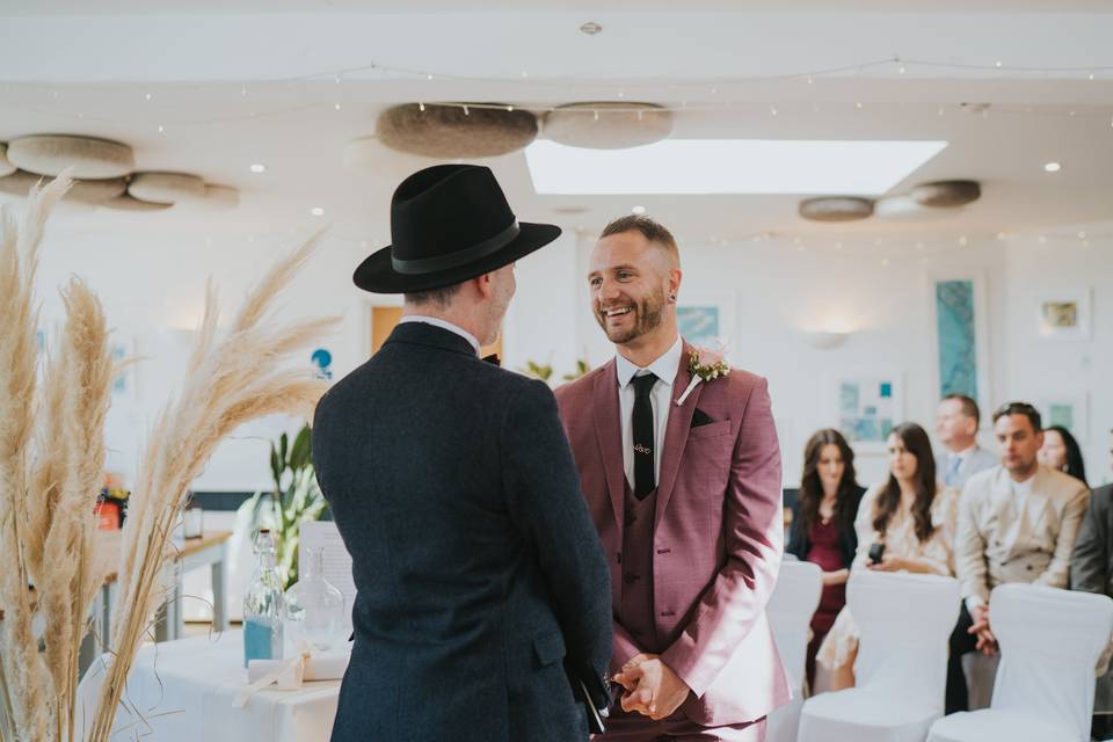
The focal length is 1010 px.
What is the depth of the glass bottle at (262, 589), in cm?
242.4
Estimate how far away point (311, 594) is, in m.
2.439
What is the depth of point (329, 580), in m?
2.615
